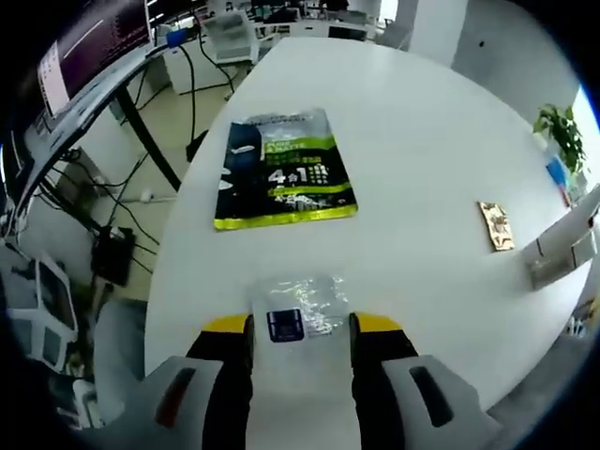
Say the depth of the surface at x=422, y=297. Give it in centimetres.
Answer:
I'd say 12.5 centimetres.
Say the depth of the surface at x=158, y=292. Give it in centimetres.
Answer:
I'd say 12.7 centimetres.
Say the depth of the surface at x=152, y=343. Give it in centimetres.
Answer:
I'd say 10.7 centimetres.
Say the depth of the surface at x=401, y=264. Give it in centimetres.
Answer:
I'd say 13.7 centimetres.
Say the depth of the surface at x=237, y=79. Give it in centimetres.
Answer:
I'd say 198.3 centimetres.
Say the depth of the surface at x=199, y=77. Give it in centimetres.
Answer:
I'd say 165.7 centimetres.
